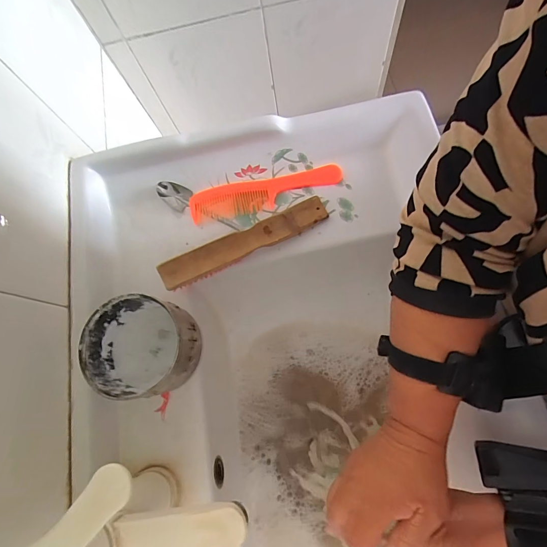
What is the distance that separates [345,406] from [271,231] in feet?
0.862

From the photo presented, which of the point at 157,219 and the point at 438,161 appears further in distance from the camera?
the point at 157,219

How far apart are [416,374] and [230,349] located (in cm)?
28.8

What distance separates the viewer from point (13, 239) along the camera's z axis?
0.360m

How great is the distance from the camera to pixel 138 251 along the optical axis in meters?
0.435

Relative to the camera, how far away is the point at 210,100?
0.770 metres

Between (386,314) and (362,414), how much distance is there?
14.2 centimetres

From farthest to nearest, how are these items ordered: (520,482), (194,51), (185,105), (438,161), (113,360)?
(185,105) → (194,51) → (113,360) → (520,482) → (438,161)

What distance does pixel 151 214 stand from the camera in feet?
1.474

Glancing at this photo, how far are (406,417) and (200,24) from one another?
26.40 inches

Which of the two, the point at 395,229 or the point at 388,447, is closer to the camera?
the point at 388,447

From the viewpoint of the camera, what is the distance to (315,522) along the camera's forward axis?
1.421 ft

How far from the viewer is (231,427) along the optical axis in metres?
0.472

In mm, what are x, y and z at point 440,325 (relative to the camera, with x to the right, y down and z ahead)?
(135, 42, 272)

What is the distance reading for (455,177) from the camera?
8.91 inches

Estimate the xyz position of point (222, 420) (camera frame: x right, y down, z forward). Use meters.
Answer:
(-0.071, 0.206, 0.474)

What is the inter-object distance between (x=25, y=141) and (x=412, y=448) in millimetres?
488

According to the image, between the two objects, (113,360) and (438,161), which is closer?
(438,161)

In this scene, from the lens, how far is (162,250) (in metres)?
0.438

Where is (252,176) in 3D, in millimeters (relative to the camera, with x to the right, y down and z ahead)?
(-27, -127, 445)

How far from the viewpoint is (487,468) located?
0.903 feet

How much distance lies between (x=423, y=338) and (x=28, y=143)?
0.447m

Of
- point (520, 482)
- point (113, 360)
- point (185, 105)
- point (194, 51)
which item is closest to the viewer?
point (520, 482)
